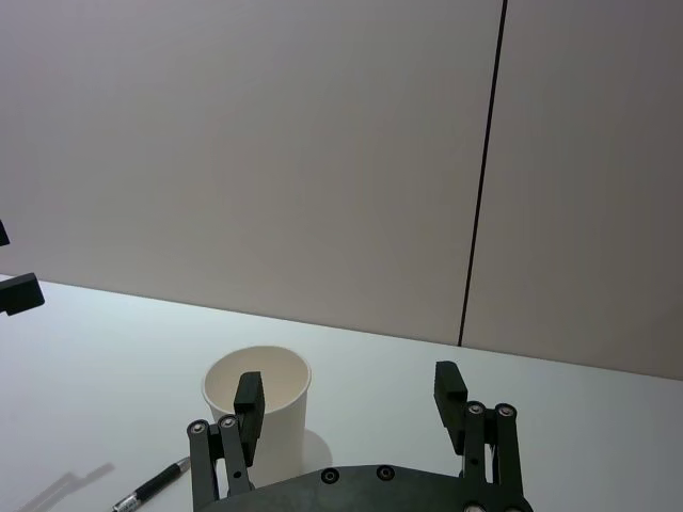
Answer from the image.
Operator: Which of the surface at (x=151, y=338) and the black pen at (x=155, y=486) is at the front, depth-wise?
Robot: The black pen at (x=155, y=486).
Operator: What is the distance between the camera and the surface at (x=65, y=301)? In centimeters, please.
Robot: ~66.0 cm.
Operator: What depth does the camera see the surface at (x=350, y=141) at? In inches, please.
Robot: ~19.8 in.
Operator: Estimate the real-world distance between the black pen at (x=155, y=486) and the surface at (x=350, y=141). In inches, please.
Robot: ~16.0 in.
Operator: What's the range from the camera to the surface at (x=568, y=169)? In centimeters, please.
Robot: ~44.2 cm.
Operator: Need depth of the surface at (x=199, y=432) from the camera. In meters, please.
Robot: ~0.139 m.
